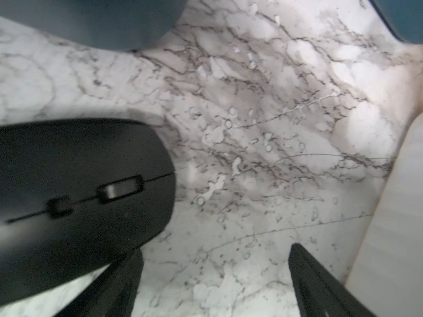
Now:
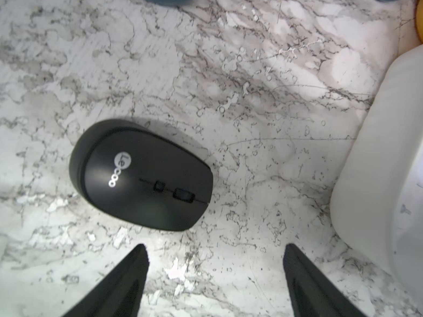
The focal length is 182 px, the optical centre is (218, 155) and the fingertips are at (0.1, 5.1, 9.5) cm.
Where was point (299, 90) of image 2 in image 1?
[308, 161]
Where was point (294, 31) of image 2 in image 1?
[303, 83]
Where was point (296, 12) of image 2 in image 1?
[307, 56]
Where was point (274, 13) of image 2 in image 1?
[278, 57]
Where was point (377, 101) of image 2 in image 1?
[399, 170]
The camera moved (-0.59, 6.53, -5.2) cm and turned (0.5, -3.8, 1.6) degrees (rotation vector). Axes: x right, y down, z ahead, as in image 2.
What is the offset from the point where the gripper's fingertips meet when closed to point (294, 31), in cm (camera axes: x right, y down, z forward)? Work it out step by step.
In image 1: (303, 83)
Lens distortion: small, but non-square pixels can throw off triangulation
Depth ≈ 18.3 cm
Right of the camera ≈ 7.6 cm
Down from the camera ≈ -11.6 cm
Offset = (right, down, depth) - fingertips = (7.6, -11.6, 18.3) - (0.1, 5.1, 9.5) = (7.5, -16.7, 8.8) cm
Between the fingers? no
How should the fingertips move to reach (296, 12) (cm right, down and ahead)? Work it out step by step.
In image 1: (307, 56)
Lens distortion: small, but non-square pixels can throw off triangulation
Depth ≈ 18.4 cm
Right of the camera ≈ 7.9 cm
Down from the camera ≈ -13.5 cm
Offset = (right, down, depth) - fingertips = (7.9, -13.5, 18.4) - (0.1, 5.1, 9.5) = (7.8, -18.6, 8.9) cm
Between the fingers? no
